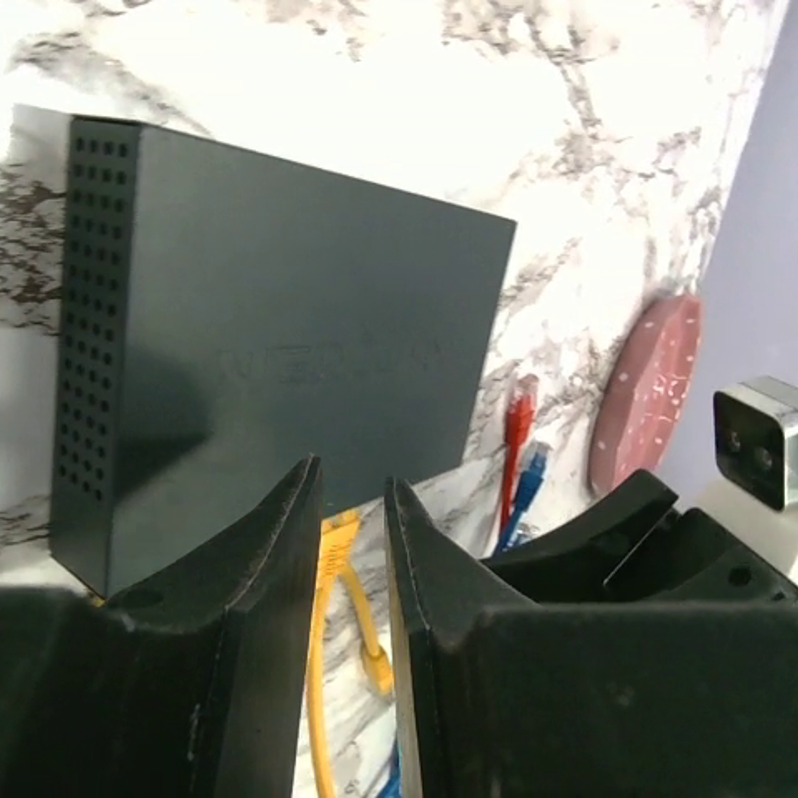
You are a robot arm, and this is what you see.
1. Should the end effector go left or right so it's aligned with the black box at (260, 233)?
left
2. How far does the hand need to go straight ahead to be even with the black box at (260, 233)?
1.6 in more.
